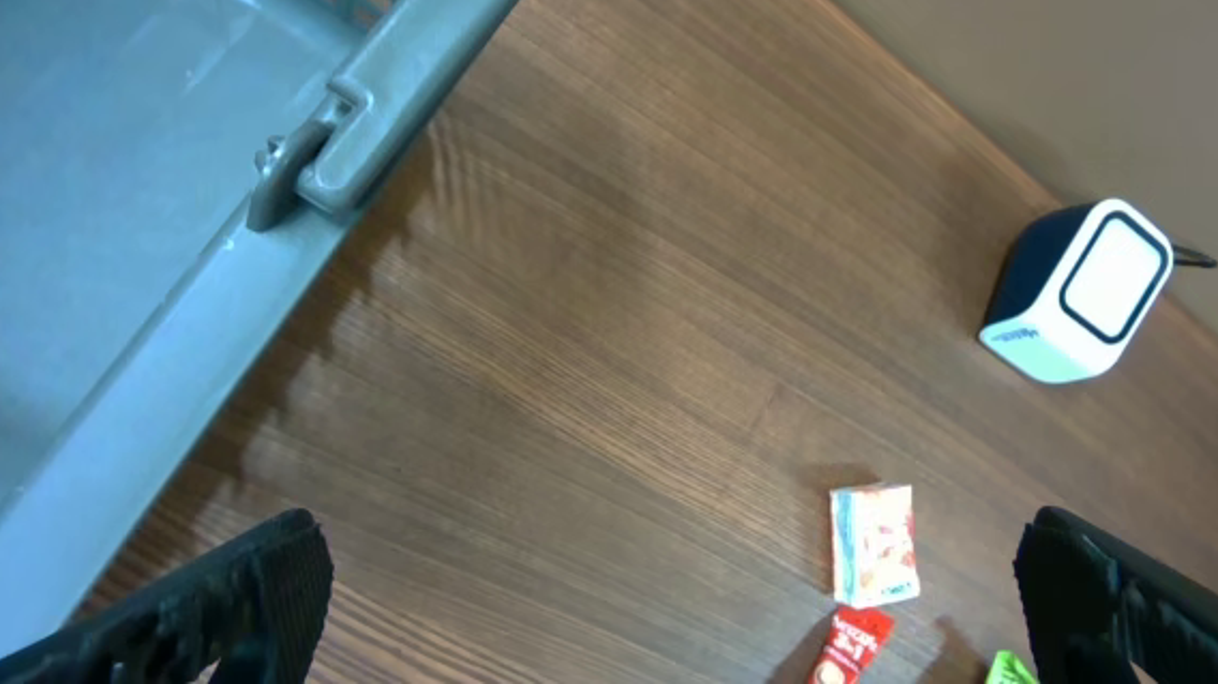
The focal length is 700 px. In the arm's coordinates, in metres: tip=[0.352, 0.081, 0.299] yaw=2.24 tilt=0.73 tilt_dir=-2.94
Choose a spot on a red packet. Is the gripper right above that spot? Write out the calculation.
Red packet: pixel (858, 633)
Going straight down, the gripper lands at: (458, 454)
Offset right in the image ≈ 0.254 m
Offset up in the image ≈ -0.114 m
Image right, in the arm's axes = (cos(yaw), sin(yaw)) = (cos(2.24), sin(2.24)) = (-0.620, 0.784)
Image up, in the arm's axes = (-sin(yaw), cos(yaw)) = (-0.784, -0.620)
Move = offset right × image right + offset up × image up = 0.254 × (-0.620, 0.784) + (-0.114) × (-0.784, -0.620) = (-0.068, 0.270) m
Goal = tip + move = (0.352, 0.081) + (-0.068, 0.270) = (0.284, 0.351) m
Distance to move = √((-0.068)² + 0.270²) = 0.278 m
Lined up (within 0.02 m)? 0.278 ≥ 0.02, so no
